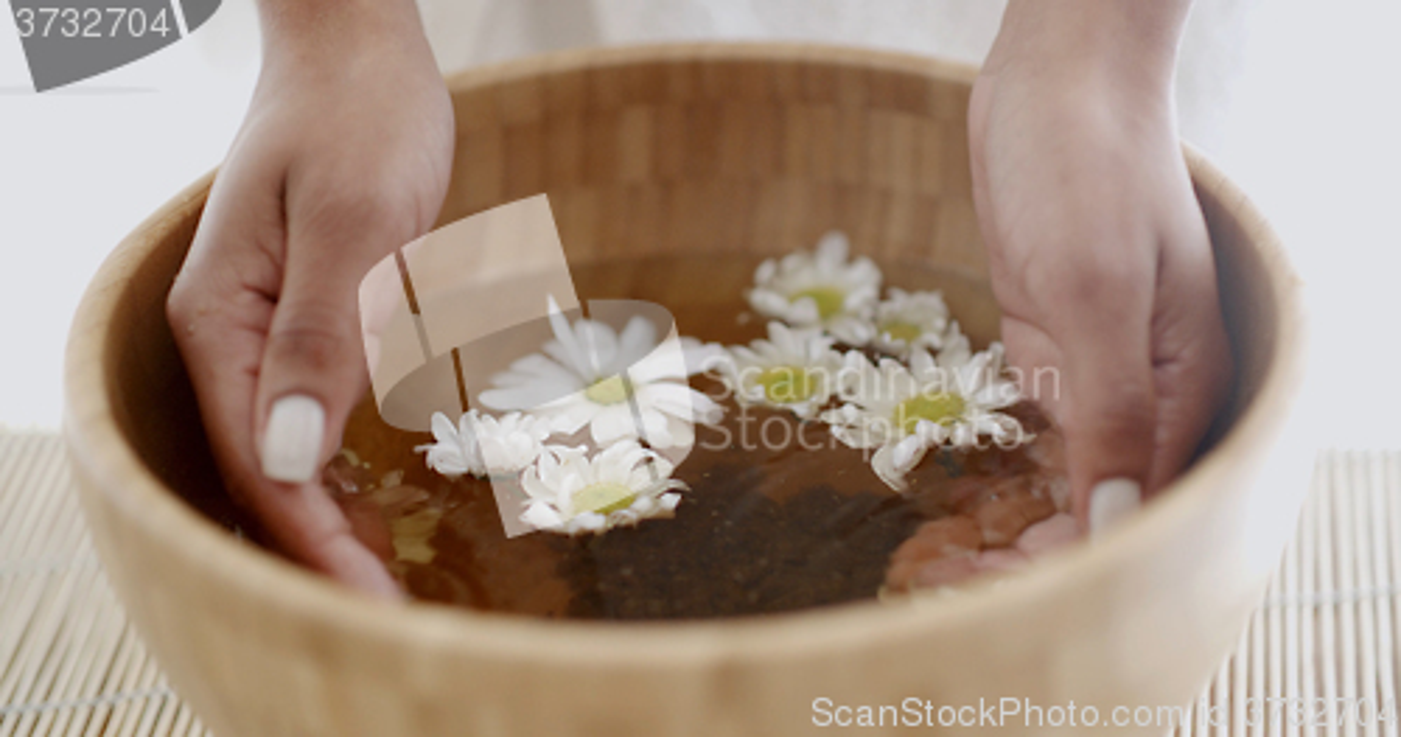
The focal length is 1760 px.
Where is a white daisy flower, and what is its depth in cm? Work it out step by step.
Position in the image: (609, 385)
Endpoints: (494, 376), (721, 410)
Size in the image = sqrt((721 - 494)^2 + (410 - 376)^2) = 230 px
Real size: about 5.0 cm
Depth = focal length * real size / size in the image = 1760 * 5.0 / 230 = 38.3 cm
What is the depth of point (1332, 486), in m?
0.408
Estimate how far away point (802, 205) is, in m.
0.423
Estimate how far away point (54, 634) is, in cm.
38.1
